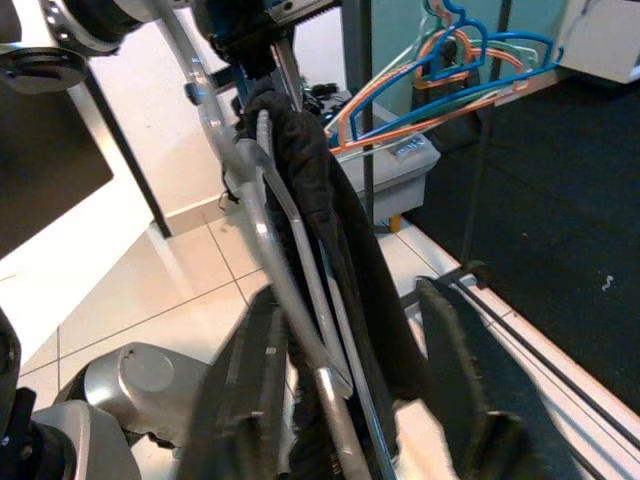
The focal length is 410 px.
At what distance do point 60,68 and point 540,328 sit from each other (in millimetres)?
1101

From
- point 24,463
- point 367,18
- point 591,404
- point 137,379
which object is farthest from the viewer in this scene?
point 591,404

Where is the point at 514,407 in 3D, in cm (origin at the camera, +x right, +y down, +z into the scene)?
(3.3, 2.8, 6.8)

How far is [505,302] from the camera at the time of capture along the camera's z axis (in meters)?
1.10

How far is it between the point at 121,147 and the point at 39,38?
1.09 metres

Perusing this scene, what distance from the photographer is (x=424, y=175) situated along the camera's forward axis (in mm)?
1168

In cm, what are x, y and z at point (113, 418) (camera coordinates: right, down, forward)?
(-16.9, 15.1, 34.7)

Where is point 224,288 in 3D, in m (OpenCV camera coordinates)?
(-0.287, 0.161, 1.303)

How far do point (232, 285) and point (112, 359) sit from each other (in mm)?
920

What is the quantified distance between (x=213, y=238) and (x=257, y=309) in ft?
4.67

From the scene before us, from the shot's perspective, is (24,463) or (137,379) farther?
(137,379)

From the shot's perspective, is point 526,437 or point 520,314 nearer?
point 526,437

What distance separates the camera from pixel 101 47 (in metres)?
0.33

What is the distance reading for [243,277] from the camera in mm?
1330

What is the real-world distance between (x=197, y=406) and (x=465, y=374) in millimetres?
48

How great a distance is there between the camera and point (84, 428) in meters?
0.31

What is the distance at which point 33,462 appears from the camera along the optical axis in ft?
0.89

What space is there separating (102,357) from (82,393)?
3.6 centimetres

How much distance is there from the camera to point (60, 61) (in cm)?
32.7

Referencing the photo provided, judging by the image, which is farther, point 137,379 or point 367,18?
point 367,18

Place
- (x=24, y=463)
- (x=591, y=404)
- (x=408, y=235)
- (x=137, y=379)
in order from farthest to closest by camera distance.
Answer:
(x=408, y=235) > (x=591, y=404) > (x=137, y=379) > (x=24, y=463)

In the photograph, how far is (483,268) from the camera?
3.686 feet

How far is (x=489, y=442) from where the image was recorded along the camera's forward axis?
0.07 metres
